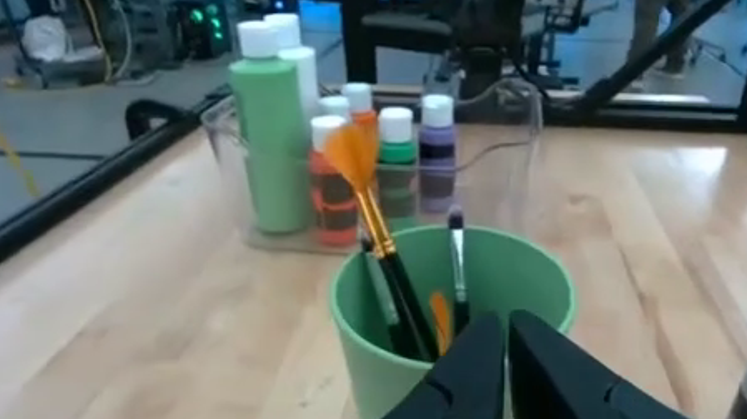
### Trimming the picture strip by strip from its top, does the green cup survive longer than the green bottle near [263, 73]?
Yes

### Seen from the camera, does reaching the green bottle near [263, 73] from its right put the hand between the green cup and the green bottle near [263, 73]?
Yes

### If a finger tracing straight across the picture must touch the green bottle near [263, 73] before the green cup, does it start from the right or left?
Left

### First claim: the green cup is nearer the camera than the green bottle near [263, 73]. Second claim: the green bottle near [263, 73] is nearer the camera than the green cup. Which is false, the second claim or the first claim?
The second claim

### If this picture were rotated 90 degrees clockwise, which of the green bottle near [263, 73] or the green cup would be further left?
The green cup

